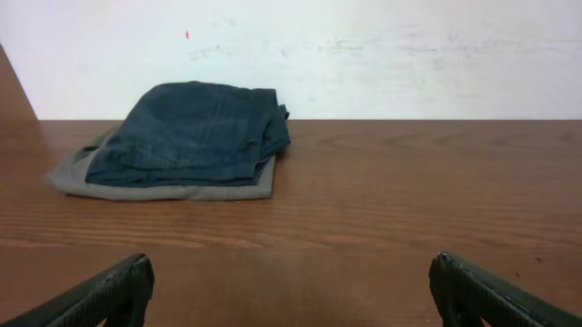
What is the distance between the camera and point 9,149 in centimeters?
=> 51.2 cm
distance point 296,99 and point 401,191
Answer in centimeters.
=> 28.8 cm
Checking: how far is point 9,149 from point 26,188 in centimeters?
=> 16.8 cm
How distant is point 359,258 from point 137,239 in centimeters?
=> 24.5 cm
In this picture, how far from the camera is point 359,258 in centimeters?
=> 30.7 cm
Distance from camera to point 401,191 minus distance to point 137,239: what is it in centimeters?
=> 7.6 cm
Point 26,188 or point 296,99, farther from camera?
=> point 296,99
What distance separates point 285,255 from the camera in centimeters?
=> 31.0 cm
